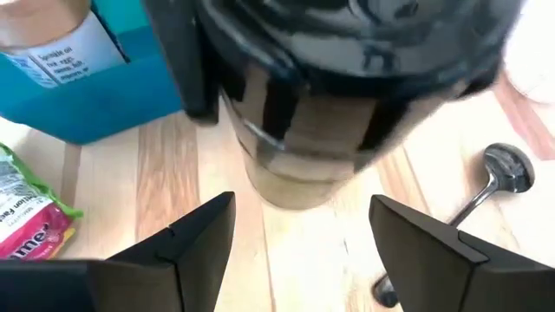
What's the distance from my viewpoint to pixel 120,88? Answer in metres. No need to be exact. 0.19m
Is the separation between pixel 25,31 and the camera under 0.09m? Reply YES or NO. NO
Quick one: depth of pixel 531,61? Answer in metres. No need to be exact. 0.23m
